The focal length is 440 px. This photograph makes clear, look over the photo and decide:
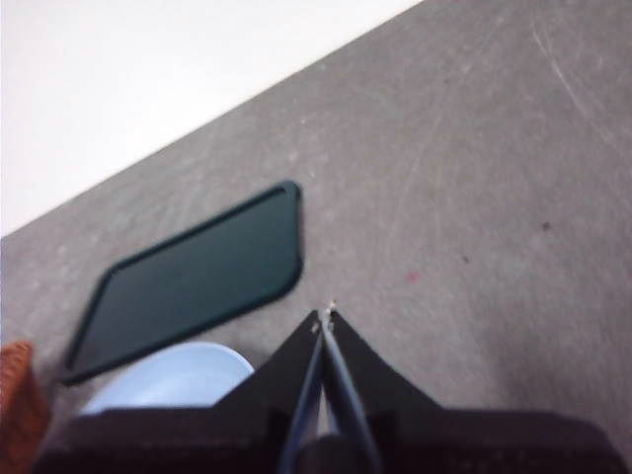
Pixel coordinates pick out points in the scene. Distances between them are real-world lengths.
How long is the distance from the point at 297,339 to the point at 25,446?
1.218 feet

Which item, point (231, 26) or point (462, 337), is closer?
point (462, 337)

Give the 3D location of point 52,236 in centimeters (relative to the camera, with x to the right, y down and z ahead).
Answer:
(-46.0, 0.1, 76.0)

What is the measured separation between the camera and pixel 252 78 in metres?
0.752

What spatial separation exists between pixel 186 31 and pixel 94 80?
181 millimetres

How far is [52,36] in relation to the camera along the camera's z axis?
27.51 inches

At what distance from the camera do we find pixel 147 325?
41.6cm

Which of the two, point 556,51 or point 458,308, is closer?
point 458,308

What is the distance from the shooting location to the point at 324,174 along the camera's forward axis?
462 mm

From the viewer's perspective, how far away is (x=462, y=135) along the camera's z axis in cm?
39.1

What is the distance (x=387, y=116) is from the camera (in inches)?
19.10

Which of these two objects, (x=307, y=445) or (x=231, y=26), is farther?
(x=231, y=26)

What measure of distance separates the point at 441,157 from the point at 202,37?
503mm

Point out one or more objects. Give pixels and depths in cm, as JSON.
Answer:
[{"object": "plate", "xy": [173, 377], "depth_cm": 34.2}]

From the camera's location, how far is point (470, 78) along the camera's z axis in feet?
1.492

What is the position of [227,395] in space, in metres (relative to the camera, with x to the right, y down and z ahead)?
(-0.018, 0.030, 0.085)

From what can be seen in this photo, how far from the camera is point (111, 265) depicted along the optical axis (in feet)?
1.748

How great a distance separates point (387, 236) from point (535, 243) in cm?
10.8
